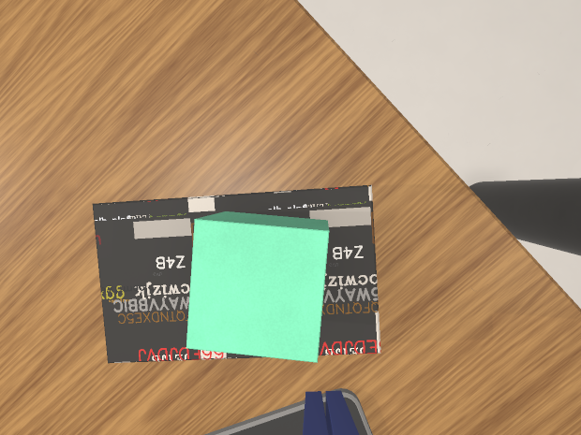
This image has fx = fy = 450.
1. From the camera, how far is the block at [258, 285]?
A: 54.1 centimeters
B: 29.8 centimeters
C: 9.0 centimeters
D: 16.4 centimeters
D
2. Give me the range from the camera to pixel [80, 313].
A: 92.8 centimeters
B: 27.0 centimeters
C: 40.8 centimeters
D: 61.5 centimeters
B
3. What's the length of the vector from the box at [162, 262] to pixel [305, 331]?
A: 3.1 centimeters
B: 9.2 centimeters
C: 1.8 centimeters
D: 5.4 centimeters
B
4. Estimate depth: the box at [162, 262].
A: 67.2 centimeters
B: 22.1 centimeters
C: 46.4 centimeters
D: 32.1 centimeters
B
